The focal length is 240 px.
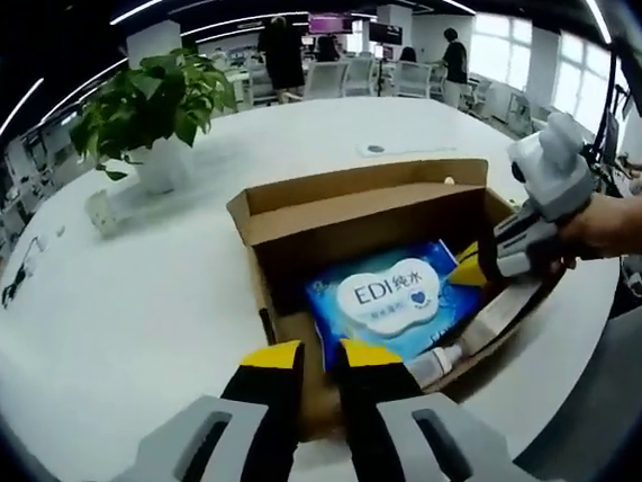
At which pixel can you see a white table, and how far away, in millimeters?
(123, 306), 240 millimeters

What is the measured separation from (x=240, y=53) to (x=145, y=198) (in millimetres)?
6142

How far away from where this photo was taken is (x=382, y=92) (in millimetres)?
3236

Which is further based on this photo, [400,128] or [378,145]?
[400,128]

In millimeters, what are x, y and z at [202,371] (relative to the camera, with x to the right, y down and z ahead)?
(-120, 133, 194)

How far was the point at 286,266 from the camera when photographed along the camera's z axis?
220 mm

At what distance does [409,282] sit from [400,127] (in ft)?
1.88

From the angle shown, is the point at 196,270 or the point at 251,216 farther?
the point at 251,216

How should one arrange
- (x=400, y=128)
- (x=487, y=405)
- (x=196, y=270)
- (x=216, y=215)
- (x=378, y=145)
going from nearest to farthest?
(x=487, y=405) < (x=196, y=270) < (x=216, y=215) < (x=378, y=145) < (x=400, y=128)

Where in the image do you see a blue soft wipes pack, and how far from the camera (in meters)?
[387, 295], 0.219 meters

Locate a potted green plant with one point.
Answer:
[154, 106]

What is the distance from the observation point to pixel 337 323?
0.20 m

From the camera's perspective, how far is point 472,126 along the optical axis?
704mm

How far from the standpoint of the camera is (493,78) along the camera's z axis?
310.6 centimetres

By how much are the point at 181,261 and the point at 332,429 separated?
28.4 cm

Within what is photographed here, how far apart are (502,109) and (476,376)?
17.657 ft

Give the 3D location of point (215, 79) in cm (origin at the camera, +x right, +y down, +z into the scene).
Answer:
(-22.2, -33.6, 37.6)

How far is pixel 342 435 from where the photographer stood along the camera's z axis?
15.2 cm

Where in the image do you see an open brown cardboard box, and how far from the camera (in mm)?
(350, 185), 353 mm

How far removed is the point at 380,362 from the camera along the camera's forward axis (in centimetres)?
8.9

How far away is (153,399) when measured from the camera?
16.2cm
